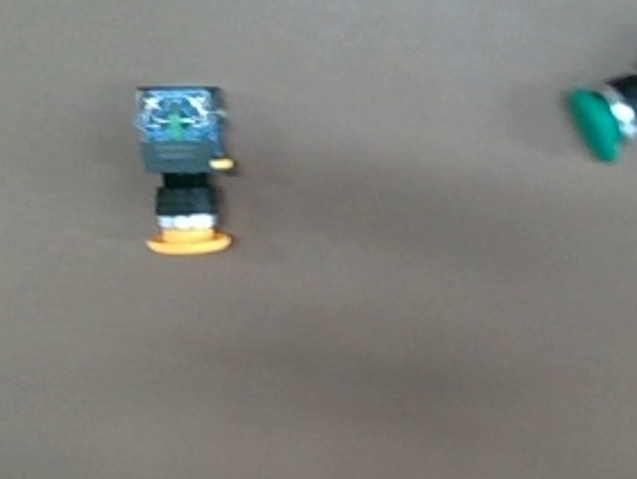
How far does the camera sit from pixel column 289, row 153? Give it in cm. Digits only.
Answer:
43.9
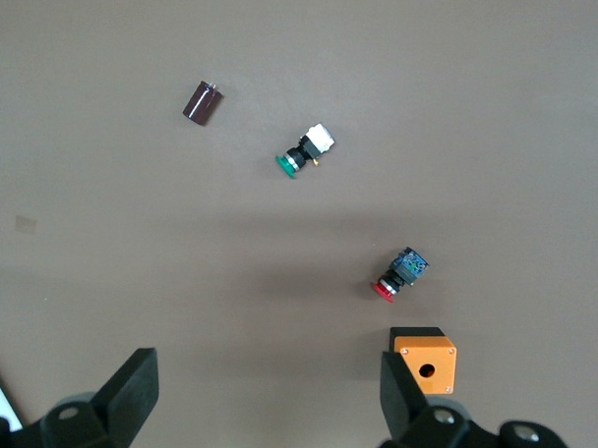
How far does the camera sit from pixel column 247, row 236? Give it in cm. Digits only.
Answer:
55.5
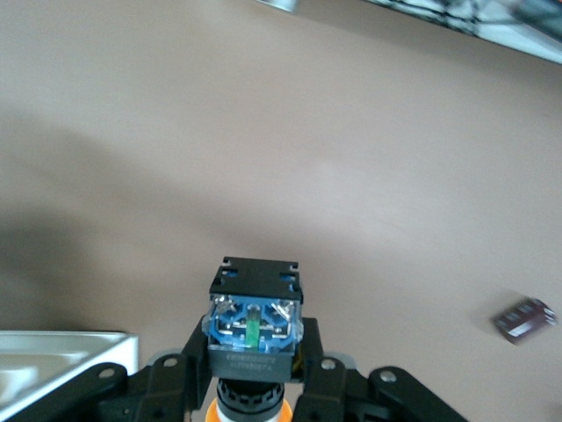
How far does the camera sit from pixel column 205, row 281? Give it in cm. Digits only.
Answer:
44.2
